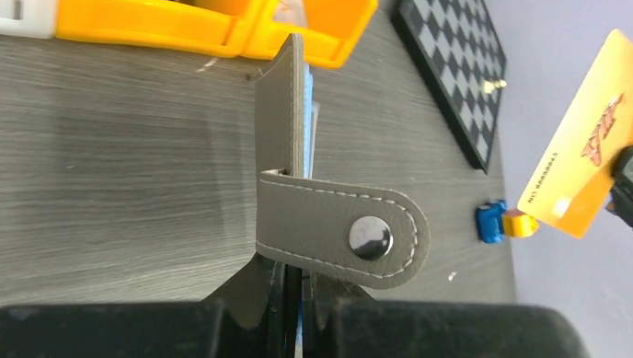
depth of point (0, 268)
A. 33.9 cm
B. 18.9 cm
B.
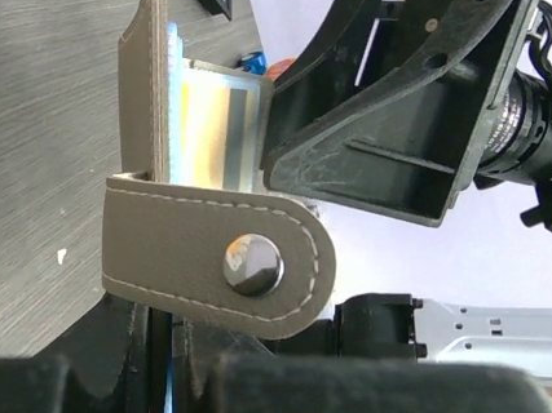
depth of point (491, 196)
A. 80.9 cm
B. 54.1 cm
A.
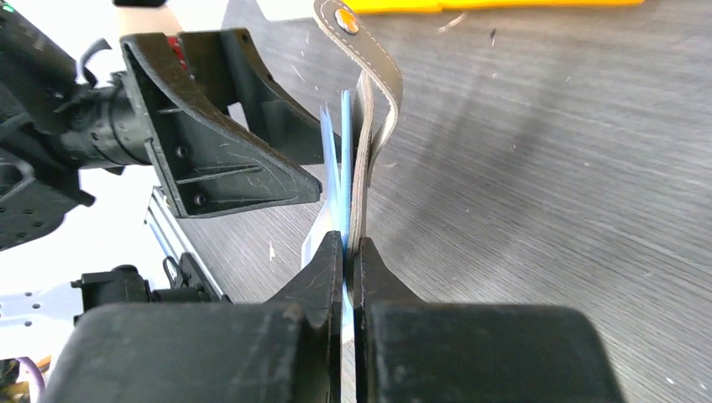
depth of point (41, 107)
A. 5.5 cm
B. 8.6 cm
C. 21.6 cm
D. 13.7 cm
C.
